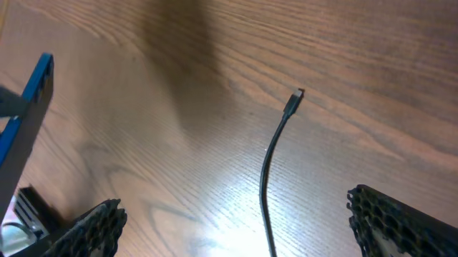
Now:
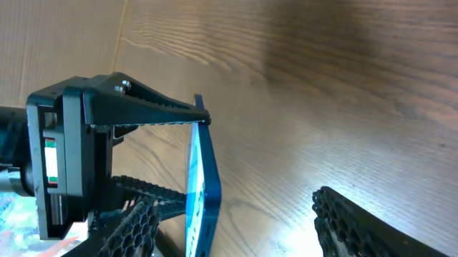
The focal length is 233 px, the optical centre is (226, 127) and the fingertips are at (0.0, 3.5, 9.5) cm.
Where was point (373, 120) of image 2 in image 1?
[214, 93]
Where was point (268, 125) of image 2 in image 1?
[144, 97]
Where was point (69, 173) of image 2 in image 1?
out of view
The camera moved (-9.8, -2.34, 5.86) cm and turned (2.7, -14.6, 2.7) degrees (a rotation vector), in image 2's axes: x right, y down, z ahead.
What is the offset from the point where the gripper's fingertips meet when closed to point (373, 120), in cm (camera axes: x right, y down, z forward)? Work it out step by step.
Match in image 1: (214, 93)
Lens distortion: small
Corrected for the turn = (214, 93) rotated by (-2.7, 14.6, -2.7) degrees = (273, 103)
Parallax in x = 273 - 373 = -100 px
Pixels from centre = 273 - 226 = 47 px
Depth = (focal length * move right - pixels from centre * move ahead) / parallax = (233 * (-9.8) - 47 * 5.86) / (-100) = (-2283.4 - 275.42) / (-100) = -2558.82 / (-100) = 25.6 cm
Right of the camera ~ 16.3 cm
Down from the camera ~ -0.8 cm
From the fingertips = (right, down, depth) - fingertips = (16.3, -0.8, 25.6) - (0.0, 3.5, 9.5) = (16.3, -4.3, 16.1) cm
Is that point where the fingertips would close? no
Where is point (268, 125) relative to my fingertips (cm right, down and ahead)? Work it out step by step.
Match in image 1: (144, 97)
Lens distortion: small
Corrected for the turn = (144, 97) rotated by (-2.7, 14.6, -2.7) degrees = (206, 112)
Parallax in x = 206 - 268 = -62 px
Pixels from centre = 206 - 226 = -20 px
Depth = (focal length * move right - pixels from centre * move ahead) / parallax = (233 * (-9.8) - (-20) * 5.86) / (-62) = (-2283.4 - (-117.2)) / (-62) = -2166.2 / (-62) = 34.9 cm
Right of the camera = (x - centre x) * depth / focal length = (268 - 226) * 34.9 / 233 = 6.3 cm
Down from the camera = (y - centre y) * depth / focal length = (125 - 127) * 34.9 / 233 = -0.3 cm
From the fingertips = (right, down, depth) - fingertips = (6.3, -0.3, 34.9) - (0.0, 3.5, 9.5) = (6.3, -3.8, 25.4) cm
Is that point where the fingertips would close? no
